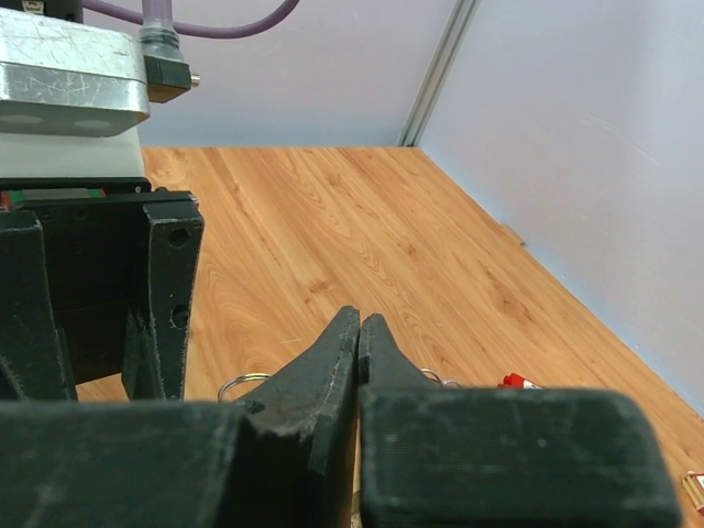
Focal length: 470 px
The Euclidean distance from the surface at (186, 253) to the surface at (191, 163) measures 558 millimeters.
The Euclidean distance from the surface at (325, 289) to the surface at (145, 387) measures 399 millimeters.
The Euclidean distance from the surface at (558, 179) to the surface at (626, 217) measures 127 millimeters.
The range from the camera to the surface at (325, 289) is 587 millimeters.
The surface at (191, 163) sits 697 millimeters from the camera.
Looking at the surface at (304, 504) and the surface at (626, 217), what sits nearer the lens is the surface at (304, 504).
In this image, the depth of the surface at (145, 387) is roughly 191 millimeters.
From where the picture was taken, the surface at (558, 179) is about 765 millimeters away.
